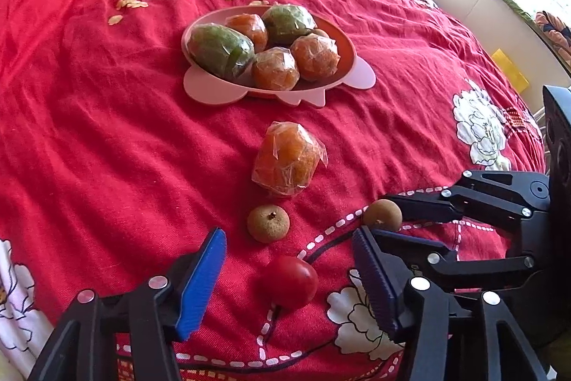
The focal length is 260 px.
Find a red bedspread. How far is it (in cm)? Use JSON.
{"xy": [89, 173], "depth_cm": 12.4}
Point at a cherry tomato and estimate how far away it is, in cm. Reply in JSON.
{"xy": [288, 280], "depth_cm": 12.5}
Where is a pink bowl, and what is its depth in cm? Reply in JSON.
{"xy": [204, 87], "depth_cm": 16.5}
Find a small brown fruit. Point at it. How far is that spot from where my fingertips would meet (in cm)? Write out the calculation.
Where the fingertips would meet: at (287, 238), depth: about 13.1 cm
Small brown fruit: at (267, 220), depth: about 13.9 cm
Ahead = object depth - fingertip depth = 13.9 - 13.1 = 0.8 cm
Right of the fingertips: about -1.0 cm
Down from the fingertips: about -0.7 cm
Total distance = sqrt(ahead^2 + right^2 + down^2) = sqrt(0.8^2 + (-1.0)^2 + (-0.7)^2) = 1.5 cm
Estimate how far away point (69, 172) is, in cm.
11.9
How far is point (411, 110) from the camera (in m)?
0.219
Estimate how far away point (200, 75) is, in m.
0.169
